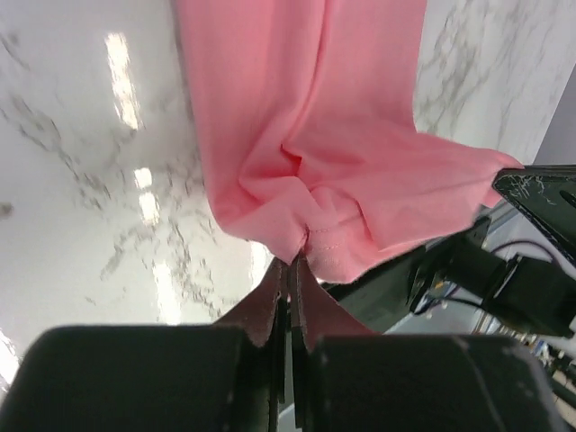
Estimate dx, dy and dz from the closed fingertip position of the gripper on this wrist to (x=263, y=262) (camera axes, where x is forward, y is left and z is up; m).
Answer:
(0.105, 0.020, -0.014)

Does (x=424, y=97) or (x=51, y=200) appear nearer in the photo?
(x=51, y=200)

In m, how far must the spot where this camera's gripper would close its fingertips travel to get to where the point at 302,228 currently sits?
0.018

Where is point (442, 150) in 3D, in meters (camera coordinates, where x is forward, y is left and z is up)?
(0.206, -0.088, 0.039)

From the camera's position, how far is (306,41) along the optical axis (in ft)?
0.607

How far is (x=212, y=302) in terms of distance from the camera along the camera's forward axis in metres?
0.239

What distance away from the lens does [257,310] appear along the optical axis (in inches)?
3.40

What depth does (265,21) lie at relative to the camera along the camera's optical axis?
0.571 feet

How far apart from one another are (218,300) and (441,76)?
257 mm

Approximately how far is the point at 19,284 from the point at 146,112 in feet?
0.312

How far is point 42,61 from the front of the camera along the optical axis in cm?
12.7

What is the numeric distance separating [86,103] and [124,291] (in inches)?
3.91

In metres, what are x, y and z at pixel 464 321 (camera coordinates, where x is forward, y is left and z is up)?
(0.759, -0.372, -0.226)

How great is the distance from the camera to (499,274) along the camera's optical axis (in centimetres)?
42.7

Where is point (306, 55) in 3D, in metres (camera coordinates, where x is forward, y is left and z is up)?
(0.188, -0.007, 0.087)

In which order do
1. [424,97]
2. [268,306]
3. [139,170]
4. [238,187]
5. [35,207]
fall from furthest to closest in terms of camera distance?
1. [424,97]
2. [238,187]
3. [139,170]
4. [35,207]
5. [268,306]

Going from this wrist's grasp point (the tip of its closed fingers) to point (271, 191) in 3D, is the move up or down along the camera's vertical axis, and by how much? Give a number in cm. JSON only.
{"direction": "up", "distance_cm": 3.2}

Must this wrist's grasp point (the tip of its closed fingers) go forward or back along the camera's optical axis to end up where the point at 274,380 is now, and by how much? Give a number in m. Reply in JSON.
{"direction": "back", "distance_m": 0.098}

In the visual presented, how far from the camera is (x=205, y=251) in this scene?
0.215 meters

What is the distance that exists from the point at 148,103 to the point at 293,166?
8.5 centimetres

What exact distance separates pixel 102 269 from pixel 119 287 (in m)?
0.016

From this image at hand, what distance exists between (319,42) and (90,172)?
138 mm

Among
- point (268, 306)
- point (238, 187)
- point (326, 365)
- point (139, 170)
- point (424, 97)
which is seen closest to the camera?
point (326, 365)

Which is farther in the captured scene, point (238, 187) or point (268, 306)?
point (238, 187)

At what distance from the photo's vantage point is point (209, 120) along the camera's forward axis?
17.4 cm

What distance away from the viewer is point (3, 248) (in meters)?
0.144
